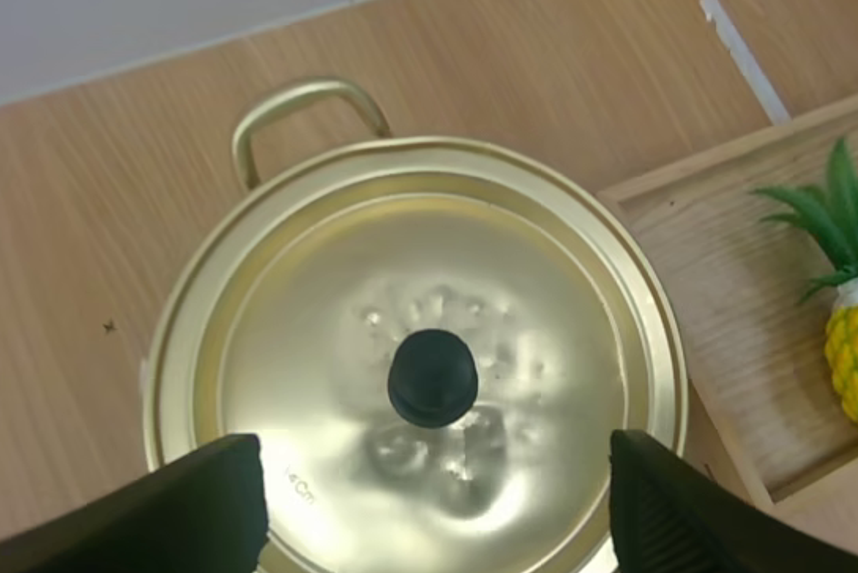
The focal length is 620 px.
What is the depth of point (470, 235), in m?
0.216
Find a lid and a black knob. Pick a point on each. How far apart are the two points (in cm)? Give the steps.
Lid: at (390, 396), depth ≈ 18.3 cm
Black knob: at (432, 374), depth ≈ 17.3 cm
Gap in the image plane ≈ 1.6 cm
Depth gap = 18.3 - 17.3 = 1.0 cm
Straight-line distance = √(gap in the image plane² + depth gap²) = √(1.6² + 1.0²) = 1.9 cm
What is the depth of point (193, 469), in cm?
9.4
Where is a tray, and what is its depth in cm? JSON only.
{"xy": [731, 270], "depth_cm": 29.3}
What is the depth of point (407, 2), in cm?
31.8
